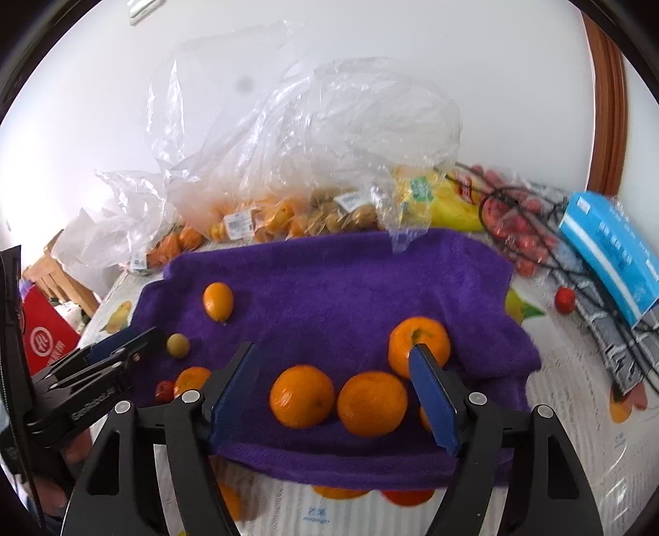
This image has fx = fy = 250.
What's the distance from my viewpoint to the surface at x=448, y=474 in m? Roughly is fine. About 0.10 metres.
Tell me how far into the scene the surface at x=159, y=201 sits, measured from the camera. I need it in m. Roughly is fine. About 0.23 metres.
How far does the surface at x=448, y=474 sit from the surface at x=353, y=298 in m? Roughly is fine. About 0.17 metres.
